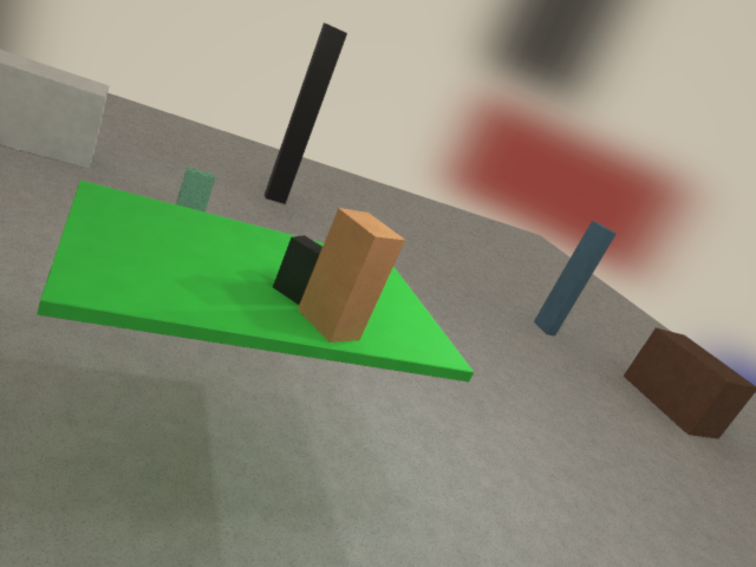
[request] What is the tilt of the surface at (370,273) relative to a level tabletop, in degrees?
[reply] 90
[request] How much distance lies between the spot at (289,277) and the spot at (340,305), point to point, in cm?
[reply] 17
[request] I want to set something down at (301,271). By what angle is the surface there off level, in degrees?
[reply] 90
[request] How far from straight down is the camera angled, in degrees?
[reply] 70
